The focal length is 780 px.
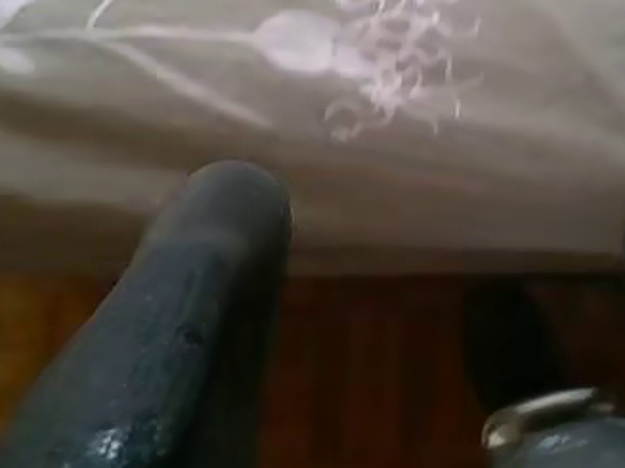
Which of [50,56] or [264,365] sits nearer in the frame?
[264,365]

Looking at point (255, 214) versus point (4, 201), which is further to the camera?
point (4, 201)

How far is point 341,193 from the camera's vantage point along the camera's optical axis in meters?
0.275

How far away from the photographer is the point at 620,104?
243 millimetres

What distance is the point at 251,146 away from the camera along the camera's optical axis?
26.4cm

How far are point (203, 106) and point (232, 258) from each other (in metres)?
0.192

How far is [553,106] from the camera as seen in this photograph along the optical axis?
246mm

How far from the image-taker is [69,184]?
27.9cm

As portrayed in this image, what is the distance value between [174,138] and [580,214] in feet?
0.475

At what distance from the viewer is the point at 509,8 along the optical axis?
242mm

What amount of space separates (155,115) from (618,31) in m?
0.155

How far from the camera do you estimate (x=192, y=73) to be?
25.5 cm

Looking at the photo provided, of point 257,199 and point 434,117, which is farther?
point 434,117

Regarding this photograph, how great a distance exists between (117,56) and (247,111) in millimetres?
46

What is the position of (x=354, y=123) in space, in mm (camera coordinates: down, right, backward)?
(-37, 14, -255)

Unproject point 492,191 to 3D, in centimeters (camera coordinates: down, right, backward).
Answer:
(-1.5, 6.3, -26.8)

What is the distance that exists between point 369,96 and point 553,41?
6.3cm

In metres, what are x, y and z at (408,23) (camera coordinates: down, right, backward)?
(-0.068, 0.031, -0.246)

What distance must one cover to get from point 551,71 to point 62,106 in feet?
0.532

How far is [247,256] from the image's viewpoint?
0.253 ft

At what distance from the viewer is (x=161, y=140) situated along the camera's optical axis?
0.873 ft
